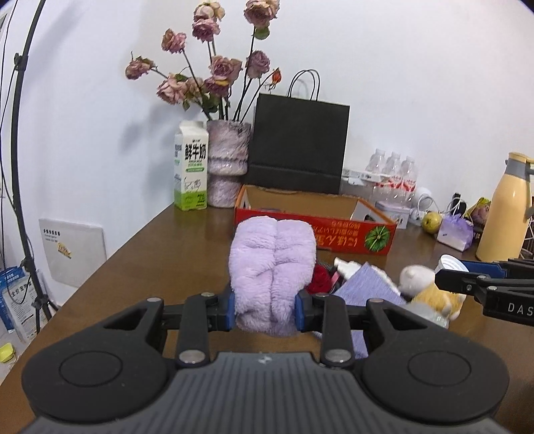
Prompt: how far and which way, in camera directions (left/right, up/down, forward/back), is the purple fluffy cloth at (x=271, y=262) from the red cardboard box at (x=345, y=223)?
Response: left: 14.9 cm, down: 2.0 cm, back: 32.3 cm

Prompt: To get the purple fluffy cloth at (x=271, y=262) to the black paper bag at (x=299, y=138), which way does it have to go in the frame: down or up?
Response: up

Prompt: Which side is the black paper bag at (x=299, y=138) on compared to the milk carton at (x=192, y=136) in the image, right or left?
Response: right

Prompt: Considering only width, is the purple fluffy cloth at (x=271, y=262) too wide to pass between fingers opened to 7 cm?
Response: no

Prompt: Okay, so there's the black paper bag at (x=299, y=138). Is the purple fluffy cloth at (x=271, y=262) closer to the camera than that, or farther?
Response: closer

